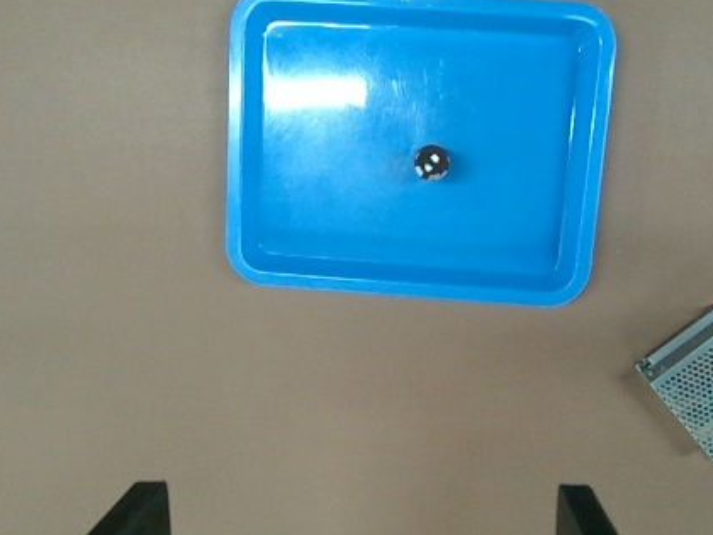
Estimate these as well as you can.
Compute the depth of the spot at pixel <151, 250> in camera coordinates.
It's roughly 658mm from the lens.

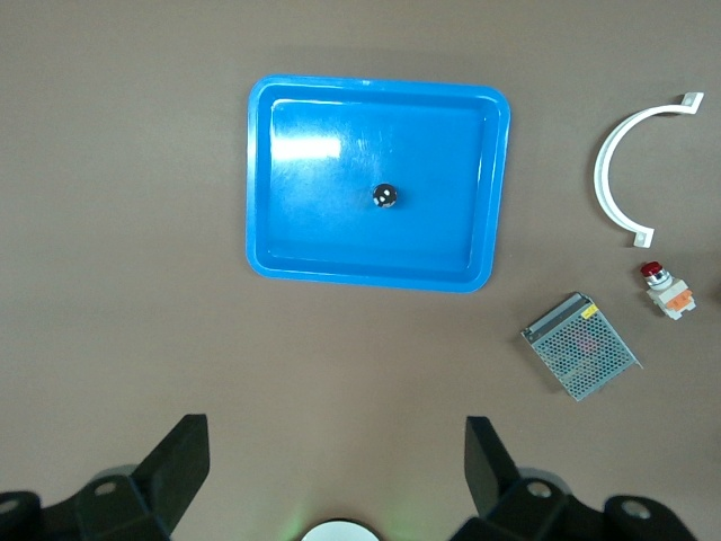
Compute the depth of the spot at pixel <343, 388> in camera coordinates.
It's roughly 662mm from the lens.

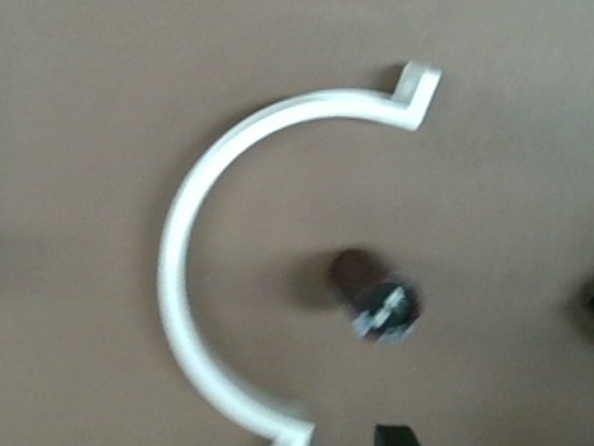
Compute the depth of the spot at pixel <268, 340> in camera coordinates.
It's roughly 353mm from the lens.

